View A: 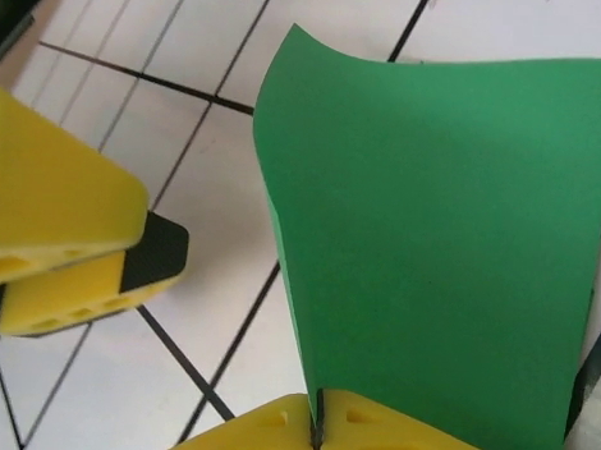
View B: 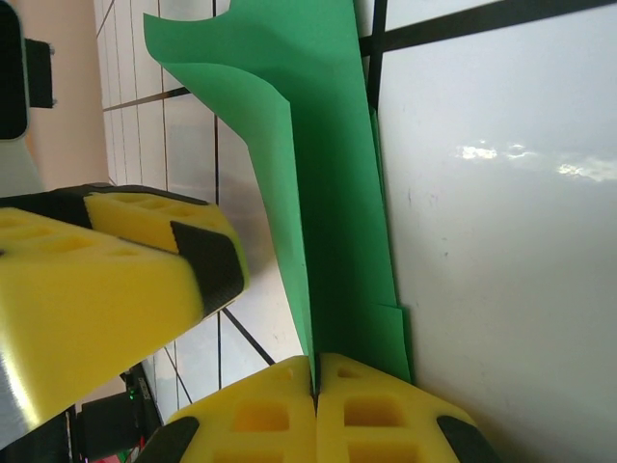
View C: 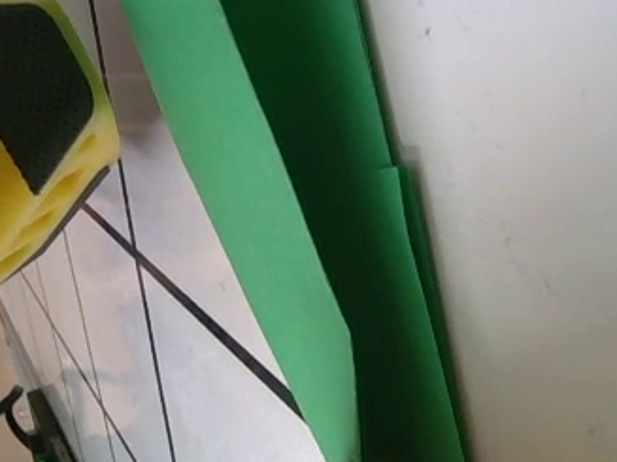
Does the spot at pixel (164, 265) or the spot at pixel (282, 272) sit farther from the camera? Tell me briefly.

It's the spot at pixel (164, 265).

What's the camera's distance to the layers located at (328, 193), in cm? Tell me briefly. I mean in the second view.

Approximately 9.4 centimeters.

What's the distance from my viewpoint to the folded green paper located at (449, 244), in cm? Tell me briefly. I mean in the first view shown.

It's 13.2 centimeters away.

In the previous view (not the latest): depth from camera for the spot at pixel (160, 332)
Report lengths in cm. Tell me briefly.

It's 8.1 centimeters away.

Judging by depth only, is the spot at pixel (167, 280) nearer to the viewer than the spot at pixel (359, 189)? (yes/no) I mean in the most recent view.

no

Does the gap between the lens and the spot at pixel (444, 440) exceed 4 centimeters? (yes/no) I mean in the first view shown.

yes

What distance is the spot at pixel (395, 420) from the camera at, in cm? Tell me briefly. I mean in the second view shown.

About 6.9 centimeters.

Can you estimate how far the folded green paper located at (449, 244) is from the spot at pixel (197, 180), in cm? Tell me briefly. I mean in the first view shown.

Estimated: 13.6 centimeters.

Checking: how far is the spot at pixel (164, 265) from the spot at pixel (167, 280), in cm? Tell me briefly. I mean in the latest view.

The distance is about 0.4 centimeters.

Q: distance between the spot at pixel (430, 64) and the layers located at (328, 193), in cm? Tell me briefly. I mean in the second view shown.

The distance is about 3.7 centimeters.

